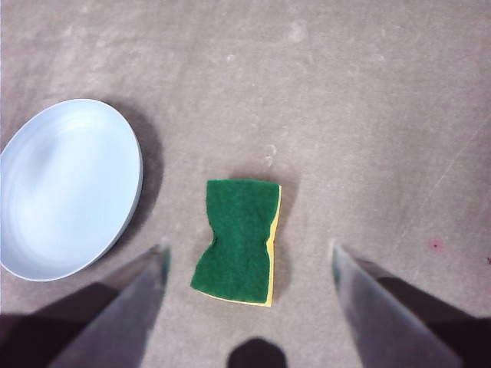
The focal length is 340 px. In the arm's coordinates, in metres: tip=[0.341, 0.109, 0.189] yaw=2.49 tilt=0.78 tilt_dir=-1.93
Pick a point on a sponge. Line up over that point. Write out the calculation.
Sponge: pixel (234, 270)
Spot straight below the gripper: (305, 287)
Gap right in the image ≈ -0.052 m
Gap up in the image ≈ 0.011 m
Image right, in the arm's axes = (cos(yaw), sin(yaw)) = (cos(2.49), sin(2.49)) = (-0.795, 0.606)
Image up, in the arm's axes = (-sin(yaw), cos(yaw)) = (-0.606, -0.795)
Move = gap right * image right + gap up * image up = -0.052 * (-0.795, 0.606) + 0.011 * (-0.606, -0.795) = (0.035, -0.040) m
Goal = tip + move = (0.341, 0.109) + (0.035, -0.040) = (0.376, 0.069) m
Length of the move = sqrt(0.035^2 + (-0.040)^2) = 0.053 m
Lined up before the move (within 0.02 m)? 0.053 >= 0.02, so no
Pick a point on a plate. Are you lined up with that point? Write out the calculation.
Plate: pixel (72, 168)
Spot straight below the gripper: (305, 287)
Gap right in the image ≈ -0.252 m
Gap up in the image ≈ 0.128 m
Image right, in the arm's axes = (cos(yaw), sin(yaw)) = (cos(2.49), sin(2.49)) = (-0.795, 0.606)
Image up, in the arm's axes = (-sin(yaw), cos(yaw)) = (-0.606, -0.795)
Move = gap right * image right + gap up * image up = -0.252 * (-0.795, 0.606) + 0.128 * (-0.606, -0.795) = (0.123, -0.254) m
Goal = tip + move = (0.341, 0.109) + (0.123, -0.254) = (0.464, -0.145) m
Length of the move = sqrt(0.123^2 + (-0.254)^2) = 0.282 m
Lined up (within 0.02 m)? 0.282 >= 0.02, so no
